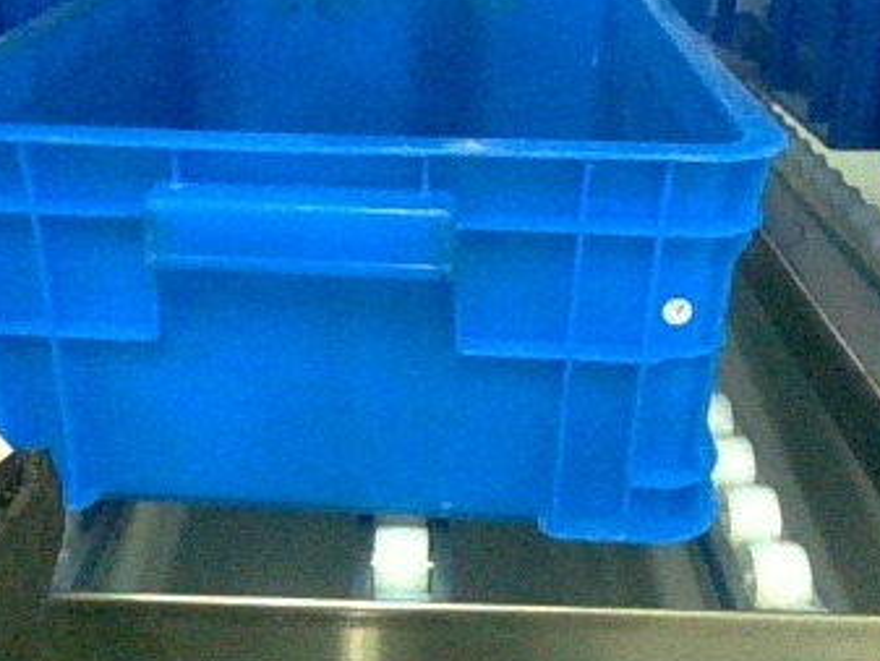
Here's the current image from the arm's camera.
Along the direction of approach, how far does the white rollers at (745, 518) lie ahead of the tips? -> 24 cm
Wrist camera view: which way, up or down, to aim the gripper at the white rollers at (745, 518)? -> Down
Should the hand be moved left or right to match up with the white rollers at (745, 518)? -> Right
